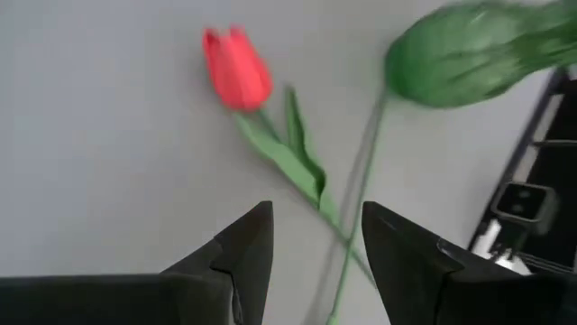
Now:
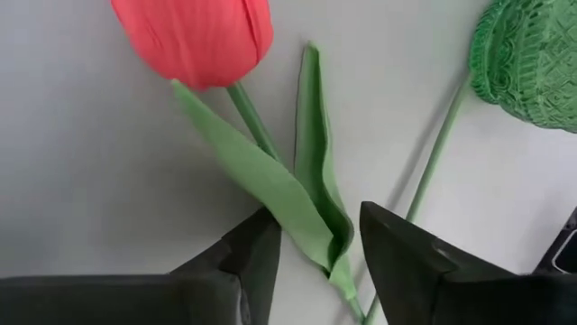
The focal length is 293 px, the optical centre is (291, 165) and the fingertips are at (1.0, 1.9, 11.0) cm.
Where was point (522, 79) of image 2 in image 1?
[419, 79]
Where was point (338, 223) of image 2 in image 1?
[318, 173]
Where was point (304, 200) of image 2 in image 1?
[297, 163]
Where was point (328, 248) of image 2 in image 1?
[314, 187]
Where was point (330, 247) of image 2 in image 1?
[316, 187]
